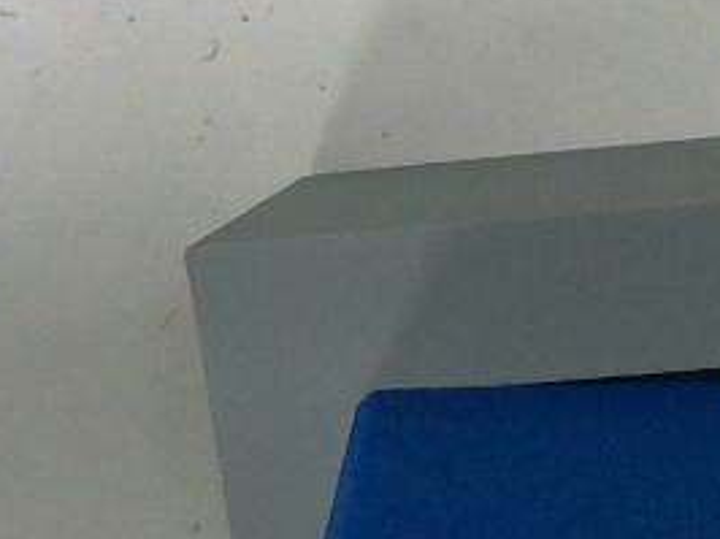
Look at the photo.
1. What's the length of the vector from point (415, 418) to point (401, 361)? (Unit: centimeters) Reply in plain English.
Looks like 1.3 centimetres.
2. Estimate the camera's range to point (415, 418). (Unit: centimeters) Reply in plain English.
Maybe 11.8 centimetres.
3. Distance from camera: which is greater, point (675, 394) or point (453, 50)? Reply in plain English.
Farther: point (453, 50)
4. What depth would a depth sensor at the camera report for point (423, 407)? (Unit: centimeters) Reply in plain English.
Estimated at 12.2 centimetres.
5. Which of point (401, 361) or point (1, 123) is the shorter distance from the camera? Reply in plain English.
Pretty sure it's point (401, 361).
6. does the camera sit more than 50 centimetres from point (185, 532)
True or false?
false
7. Distance, point (1, 123) to point (453, 50)? (Unit: centimeters) Reply in plain English.
I get 8.6 centimetres.
